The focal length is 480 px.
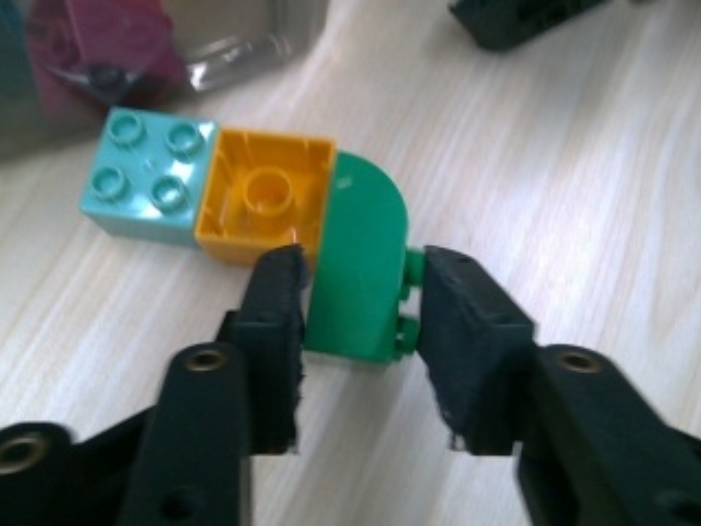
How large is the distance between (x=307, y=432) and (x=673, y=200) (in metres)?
0.13

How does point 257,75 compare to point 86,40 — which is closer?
point 86,40

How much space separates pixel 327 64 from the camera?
160 mm

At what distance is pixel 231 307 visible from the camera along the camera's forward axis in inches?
5.31

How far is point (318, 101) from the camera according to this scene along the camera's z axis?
6.12 inches

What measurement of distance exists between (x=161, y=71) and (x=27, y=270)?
0.07 metres

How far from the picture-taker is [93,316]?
132mm

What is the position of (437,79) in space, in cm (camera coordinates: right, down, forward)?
(2.9, -6.1, 16.0)

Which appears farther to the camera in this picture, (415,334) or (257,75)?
(257,75)

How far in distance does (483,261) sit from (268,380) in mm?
88

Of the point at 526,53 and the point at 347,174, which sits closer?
the point at 347,174

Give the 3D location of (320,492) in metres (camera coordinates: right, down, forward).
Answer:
(-0.008, 0.059, 0.123)

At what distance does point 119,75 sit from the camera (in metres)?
0.12

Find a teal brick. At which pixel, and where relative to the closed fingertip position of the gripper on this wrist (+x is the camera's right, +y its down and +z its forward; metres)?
(147,176), offset (-0.057, -0.031, 0.010)

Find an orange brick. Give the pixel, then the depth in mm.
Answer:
(266, 198), 124 mm

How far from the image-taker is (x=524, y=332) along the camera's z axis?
7.3 centimetres

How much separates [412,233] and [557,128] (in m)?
0.06

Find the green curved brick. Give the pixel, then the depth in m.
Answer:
(355,264), 0.105 m

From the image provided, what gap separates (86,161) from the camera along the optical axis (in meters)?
0.14

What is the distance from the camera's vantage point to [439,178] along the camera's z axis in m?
0.15
